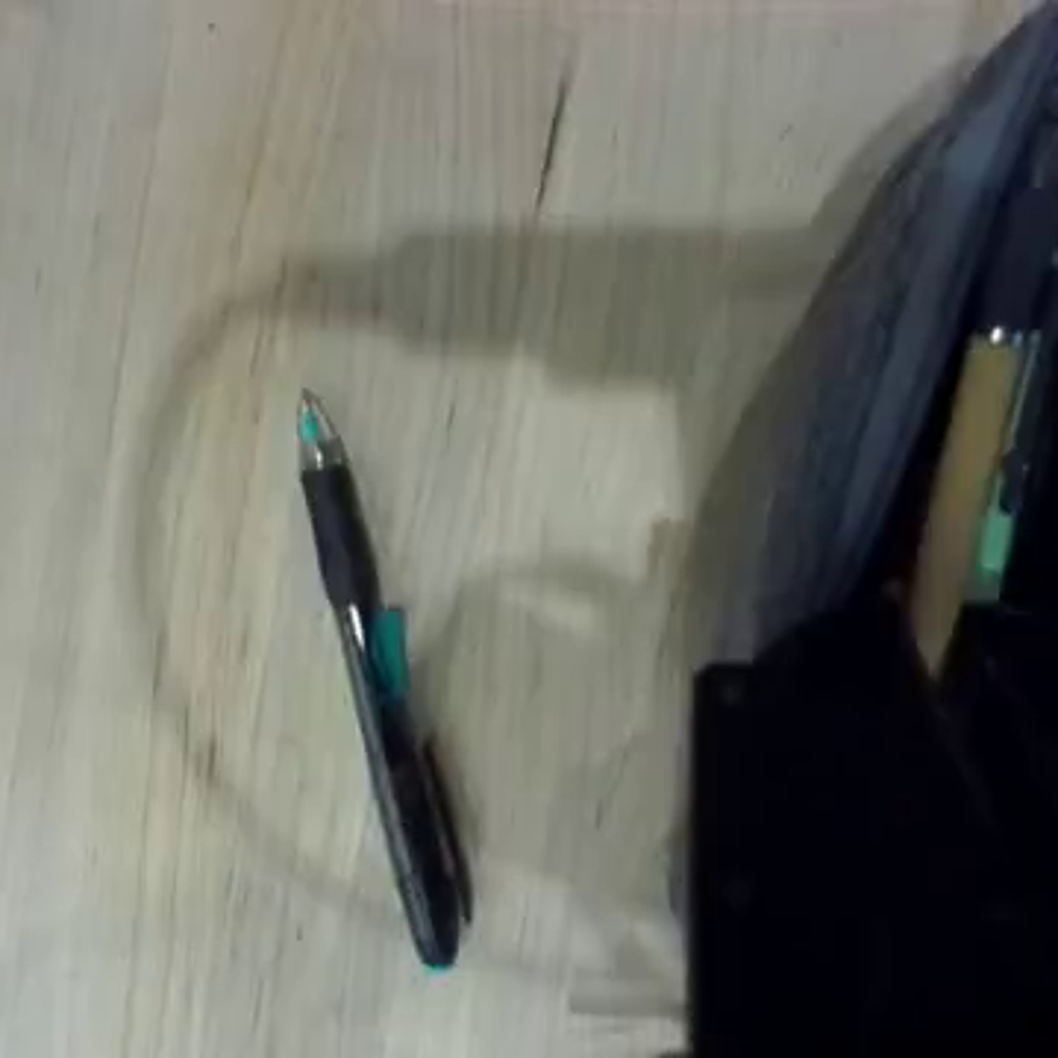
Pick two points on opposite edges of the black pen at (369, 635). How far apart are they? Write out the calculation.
Physical span ≈ 14.5 cm
Edges: (308, 391), (451, 958)
Span in pixels = √((451 - 308)² + (958 - 391)²) = 585 px
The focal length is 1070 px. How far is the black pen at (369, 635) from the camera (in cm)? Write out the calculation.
Distance = focal length × physical span / span in pixels = 1070 × 14.5 / 585 = 26.5 cm
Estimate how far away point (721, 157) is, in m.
0.26
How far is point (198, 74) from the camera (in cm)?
25.3
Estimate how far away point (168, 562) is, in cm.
26.5
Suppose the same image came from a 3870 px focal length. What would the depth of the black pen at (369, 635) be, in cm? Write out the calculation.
Distance = focal length × physical span / span in pixels = 3870 × 14.5 / 585 = 95.9 cm
